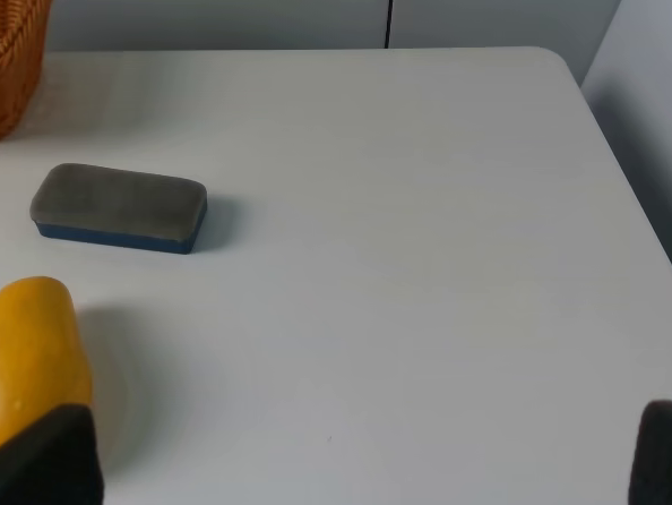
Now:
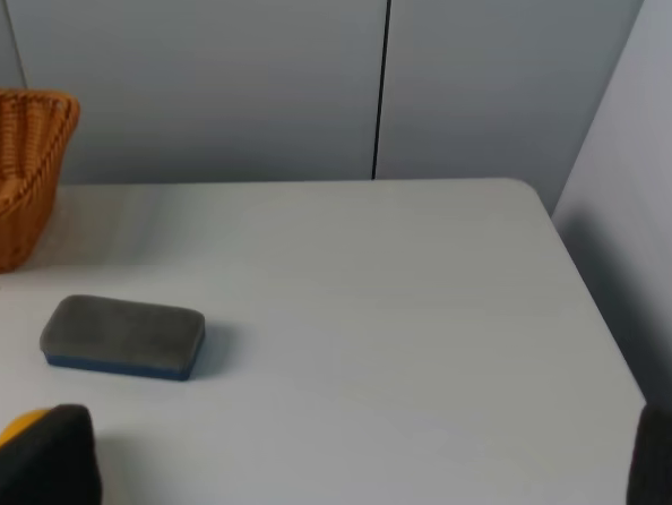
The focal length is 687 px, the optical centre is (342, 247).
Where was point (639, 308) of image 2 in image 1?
[669, 186]
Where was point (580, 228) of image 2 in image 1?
[609, 103]
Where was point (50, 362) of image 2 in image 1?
[42, 233]
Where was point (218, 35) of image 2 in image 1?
out of view
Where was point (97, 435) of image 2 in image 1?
[96, 306]
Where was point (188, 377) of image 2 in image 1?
[190, 250]
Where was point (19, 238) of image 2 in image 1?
[4, 103]
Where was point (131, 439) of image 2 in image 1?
[132, 311]
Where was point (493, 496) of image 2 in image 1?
[511, 370]
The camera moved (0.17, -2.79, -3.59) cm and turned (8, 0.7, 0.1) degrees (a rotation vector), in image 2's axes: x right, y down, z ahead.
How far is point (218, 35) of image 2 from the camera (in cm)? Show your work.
Match in image 1: out of view, so can't triangulate
Depth by eye ~ 71.4 cm
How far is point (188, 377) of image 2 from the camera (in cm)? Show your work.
Match in image 1: (190, 250)
Lens distortion: small
Corrected for the turn = (190, 250) rotated by (-8, -0.7, -0.1) degrees = (180, 347)
Disparity in y = 347 - 377 = -30 px
Pixels from centre = 347 - 247 = 100 px
Depth = (focal length * move down - pixels from centre * move ahead) / disparity = (687 * (-2.79) - 100 * (-3.59)) / (-30) = (-1916.73 - (-359)) / (-30) = -1557.73 / (-30) = 51.9 cm
